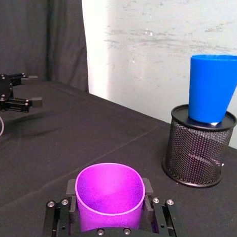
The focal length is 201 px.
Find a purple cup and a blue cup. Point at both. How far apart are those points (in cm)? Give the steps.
Purple cup: at (109, 195), depth ≈ 17.5 cm
Blue cup: at (215, 87), depth ≈ 23.8 cm
Offset in the image plane ≈ 17.0 cm
Depth offset = 23.8 - 17.5 = 6.3 cm
Distance = sqrt(offset in the image plane^2 + depth offset^2) = sqrt(17.0^2 + 6.3^2) = 18.1 cm
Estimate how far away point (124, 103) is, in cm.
100.5
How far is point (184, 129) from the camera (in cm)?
26.6
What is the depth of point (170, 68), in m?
0.735
